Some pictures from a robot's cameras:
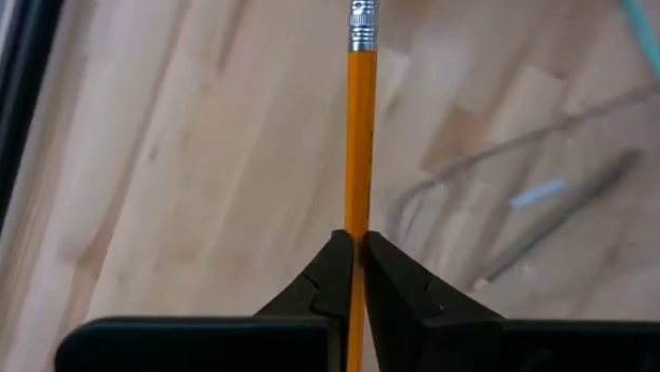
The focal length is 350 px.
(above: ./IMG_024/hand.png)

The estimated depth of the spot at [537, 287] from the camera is 30 cm.
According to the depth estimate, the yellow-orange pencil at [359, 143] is 9 cm from the camera.
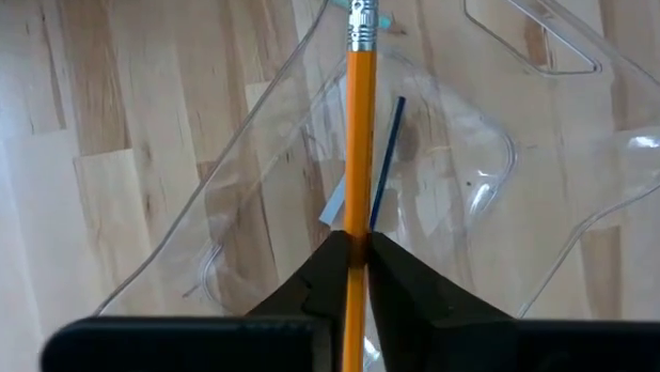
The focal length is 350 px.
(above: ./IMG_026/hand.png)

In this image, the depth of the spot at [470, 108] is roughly 25 cm.
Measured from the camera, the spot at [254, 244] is 26 cm away.
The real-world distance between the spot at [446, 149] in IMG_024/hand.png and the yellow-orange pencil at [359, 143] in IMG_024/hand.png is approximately 21 cm.
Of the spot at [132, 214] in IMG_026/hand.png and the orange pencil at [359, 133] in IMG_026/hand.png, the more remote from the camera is the spot at [132, 214] in IMG_026/hand.png.
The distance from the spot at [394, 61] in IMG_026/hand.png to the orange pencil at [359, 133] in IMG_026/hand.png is 18 cm.
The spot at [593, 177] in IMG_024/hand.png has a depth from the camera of 28 cm.
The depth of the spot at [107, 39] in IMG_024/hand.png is 28 cm.
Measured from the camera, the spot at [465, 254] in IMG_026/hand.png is 26 cm away.
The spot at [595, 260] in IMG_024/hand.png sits 29 cm from the camera.
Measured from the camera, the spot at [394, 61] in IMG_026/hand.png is 25 cm away.
